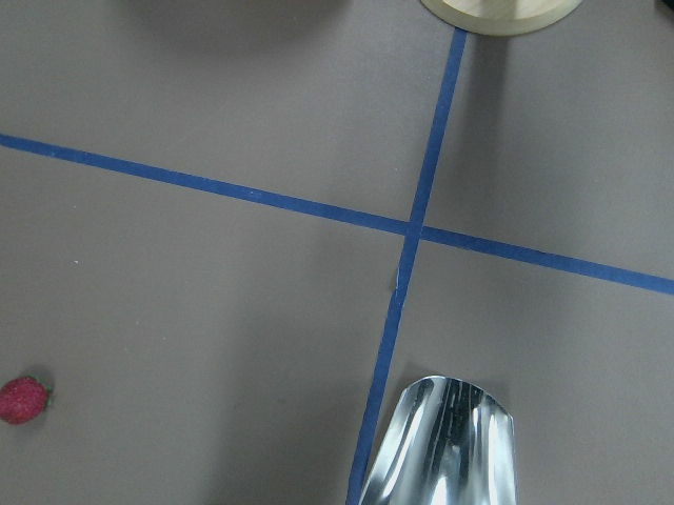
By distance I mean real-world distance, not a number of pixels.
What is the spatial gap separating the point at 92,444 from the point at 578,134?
1.344 feet

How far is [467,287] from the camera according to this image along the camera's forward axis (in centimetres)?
33.7

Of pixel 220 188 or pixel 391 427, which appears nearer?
pixel 391 427

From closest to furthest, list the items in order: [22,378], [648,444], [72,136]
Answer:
1. [648,444]
2. [22,378]
3. [72,136]

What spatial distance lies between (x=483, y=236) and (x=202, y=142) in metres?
0.219

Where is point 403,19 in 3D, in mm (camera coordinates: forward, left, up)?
(370, -50, 176)

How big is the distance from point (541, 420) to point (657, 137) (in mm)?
212

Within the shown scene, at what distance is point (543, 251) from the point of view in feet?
1.102

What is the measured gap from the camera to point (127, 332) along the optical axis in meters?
0.354

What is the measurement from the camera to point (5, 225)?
1.232ft

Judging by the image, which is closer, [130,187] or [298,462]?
[298,462]

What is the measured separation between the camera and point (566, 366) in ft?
1.062

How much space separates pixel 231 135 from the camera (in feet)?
1.211

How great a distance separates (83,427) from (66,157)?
0.204m

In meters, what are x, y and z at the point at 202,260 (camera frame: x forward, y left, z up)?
(0.357, 0.099, -0.007)

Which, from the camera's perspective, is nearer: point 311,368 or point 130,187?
point 311,368

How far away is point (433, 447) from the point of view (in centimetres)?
30.8

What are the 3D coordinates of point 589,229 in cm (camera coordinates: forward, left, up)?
(33.5, -17.3, 1.4)

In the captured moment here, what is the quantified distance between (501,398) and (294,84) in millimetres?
270

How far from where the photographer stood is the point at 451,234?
34.3 cm

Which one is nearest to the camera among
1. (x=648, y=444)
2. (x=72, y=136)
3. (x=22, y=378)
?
(x=648, y=444)

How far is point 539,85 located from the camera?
353 mm

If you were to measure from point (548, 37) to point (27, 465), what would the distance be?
489 millimetres
